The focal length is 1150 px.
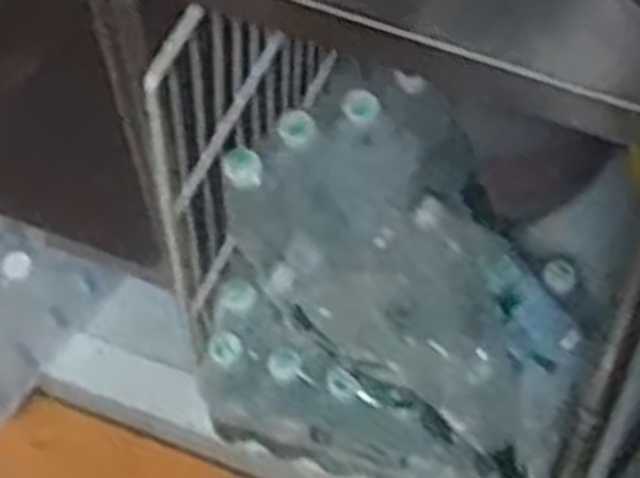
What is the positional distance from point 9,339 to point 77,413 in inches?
7.00

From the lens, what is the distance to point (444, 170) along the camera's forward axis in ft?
3.823

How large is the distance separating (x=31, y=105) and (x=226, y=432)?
0.437 meters

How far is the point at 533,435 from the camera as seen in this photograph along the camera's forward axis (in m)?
1.123

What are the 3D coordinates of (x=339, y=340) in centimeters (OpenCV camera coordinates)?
(1.8, 9.0, 103.8)

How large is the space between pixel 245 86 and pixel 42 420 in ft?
1.988

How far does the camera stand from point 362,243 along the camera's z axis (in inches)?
40.16

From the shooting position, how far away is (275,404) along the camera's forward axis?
123.0cm

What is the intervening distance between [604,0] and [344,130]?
465 mm

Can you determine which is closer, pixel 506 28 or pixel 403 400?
pixel 506 28

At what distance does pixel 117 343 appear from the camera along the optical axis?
1.406 meters

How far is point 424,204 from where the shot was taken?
1070mm

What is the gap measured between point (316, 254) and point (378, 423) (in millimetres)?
234

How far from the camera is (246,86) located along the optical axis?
3.575 ft

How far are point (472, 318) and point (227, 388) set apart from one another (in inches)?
11.39

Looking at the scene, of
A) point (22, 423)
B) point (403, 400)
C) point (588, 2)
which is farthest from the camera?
point (22, 423)

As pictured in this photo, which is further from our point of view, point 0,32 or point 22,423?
point 22,423

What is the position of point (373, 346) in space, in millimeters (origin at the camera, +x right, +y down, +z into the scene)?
(48, 94, 1024)

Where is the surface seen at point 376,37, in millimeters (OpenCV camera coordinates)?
(32, -116, 655)

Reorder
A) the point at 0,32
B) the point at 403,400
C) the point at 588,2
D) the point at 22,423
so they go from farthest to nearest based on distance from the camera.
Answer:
the point at 22,423 > the point at 0,32 > the point at 403,400 > the point at 588,2

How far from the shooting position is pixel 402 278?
102.4cm

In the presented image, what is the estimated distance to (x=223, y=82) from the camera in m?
1.038
